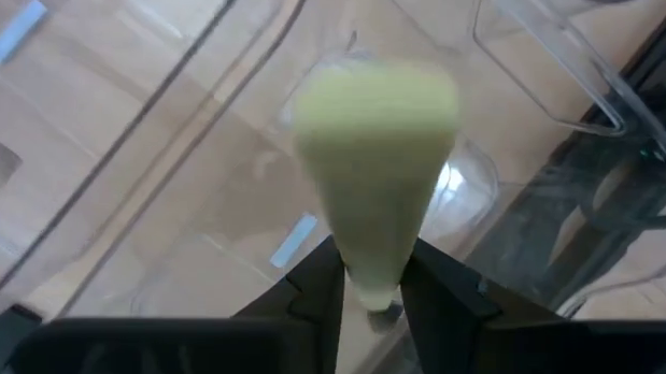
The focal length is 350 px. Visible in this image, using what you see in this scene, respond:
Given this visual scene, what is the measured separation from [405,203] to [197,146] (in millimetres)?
173

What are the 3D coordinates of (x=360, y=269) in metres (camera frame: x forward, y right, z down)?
(0.089, 0.007, 0.021)

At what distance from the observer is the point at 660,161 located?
21.7cm

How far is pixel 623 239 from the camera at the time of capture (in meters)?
0.23

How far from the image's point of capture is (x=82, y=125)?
0.20 metres

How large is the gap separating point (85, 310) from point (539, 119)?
311mm

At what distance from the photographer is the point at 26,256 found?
0.672 feet

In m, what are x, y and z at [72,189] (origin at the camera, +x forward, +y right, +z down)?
(0.202, -0.151, 0.002)

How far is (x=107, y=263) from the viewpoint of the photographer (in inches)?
8.28

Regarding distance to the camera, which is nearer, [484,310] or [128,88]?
[484,310]

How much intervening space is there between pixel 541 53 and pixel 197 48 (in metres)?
0.21

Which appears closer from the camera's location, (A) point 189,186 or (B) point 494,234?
(A) point 189,186

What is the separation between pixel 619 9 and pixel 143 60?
297 mm

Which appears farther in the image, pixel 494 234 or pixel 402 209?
pixel 494 234

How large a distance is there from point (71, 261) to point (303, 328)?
0.22 metres

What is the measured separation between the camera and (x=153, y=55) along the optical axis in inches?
7.74

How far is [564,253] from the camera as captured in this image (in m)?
0.23

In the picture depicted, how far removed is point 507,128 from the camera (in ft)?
0.74

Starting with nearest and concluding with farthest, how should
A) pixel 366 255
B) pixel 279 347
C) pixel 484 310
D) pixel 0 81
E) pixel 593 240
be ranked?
pixel 279 347 < pixel 484 310 < pixel 366 255 < pixel 0 81 < pixel 593 240

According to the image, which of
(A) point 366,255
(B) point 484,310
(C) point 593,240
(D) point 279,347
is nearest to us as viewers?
(D) point 279,347

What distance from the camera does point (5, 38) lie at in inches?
7.39

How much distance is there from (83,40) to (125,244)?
0.386 ft

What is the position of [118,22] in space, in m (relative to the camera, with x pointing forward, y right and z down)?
(0.192, -0.118, -0.091)
